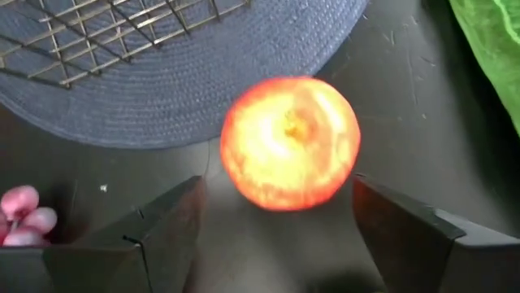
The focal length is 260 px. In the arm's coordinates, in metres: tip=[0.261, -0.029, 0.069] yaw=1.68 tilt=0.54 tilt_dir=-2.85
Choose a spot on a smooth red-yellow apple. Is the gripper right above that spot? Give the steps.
Smooth red-yellow apple: pixel (290, 142)
Where the gripper would land: (283, 190)
Gap right in the image ≈ 0.003 m
Gap up in the image ≈ 0.022 m
Image right, in the arm's axes = (cos(yaw), sin(yaw)) = (cos(1.68), sin(1.68)) = (-0.109, 0.994)
Image up, in the arm's axes = (-sin(yaw), cos(yaw)) = (-0.994, -0.109)
Move = gap right × image right + gap up × image up = 0.003 × (-0.109, 0.994) + 0.022 × (-0.994, -0.109) = (-0.022, 0.001) m
Target = tip + move = (0.261, -0.029) + (-0.022, 0.001) = (0.239, -0.028) m
Length of the move = √((-0.022)² + 0.001²) = 0.022 m
Lined up (within 0.02 m)? 0.022 ≥ 0.02, so no
